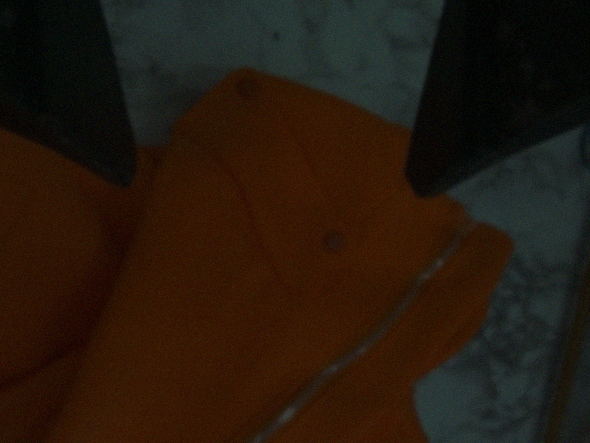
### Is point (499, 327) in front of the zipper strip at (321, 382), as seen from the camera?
no

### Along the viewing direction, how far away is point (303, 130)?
about 36.1 cm

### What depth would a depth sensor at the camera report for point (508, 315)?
about 57.4 cm

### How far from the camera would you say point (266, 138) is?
about 33.4 cm

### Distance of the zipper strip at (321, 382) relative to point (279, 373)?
about 3.7 cm

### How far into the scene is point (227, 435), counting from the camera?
about 30.5 cm

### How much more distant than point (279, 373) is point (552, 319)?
about 29.0 cm

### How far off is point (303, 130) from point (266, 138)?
about 3.9 cm

